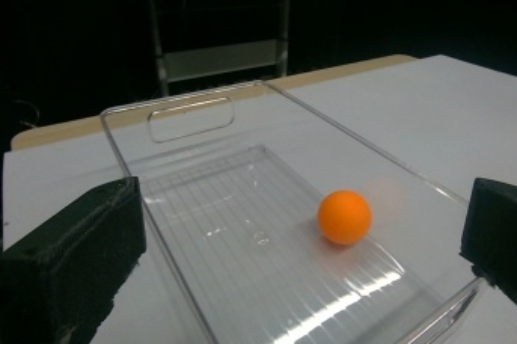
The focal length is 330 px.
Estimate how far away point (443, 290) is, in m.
0.232
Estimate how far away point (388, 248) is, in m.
0.261
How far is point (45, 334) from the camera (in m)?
0.055
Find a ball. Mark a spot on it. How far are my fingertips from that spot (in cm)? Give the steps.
Where the fingertips would meet: at (302, 189), depth ≈ 11.4 cm
Ball: at (345, 216), depth ≈ 23.6 cm
Forward = object depth - fingertip depth = 23.6 - 11.4 = 12.2 cm
Right of the fingertips ≈ 4.2 cm
Down from the fingertips ≈ 2.8 cm
Distance = √(forward² + right² + down²) = √(12.2² + 4.2² + 2.8²) = 13.2 cm
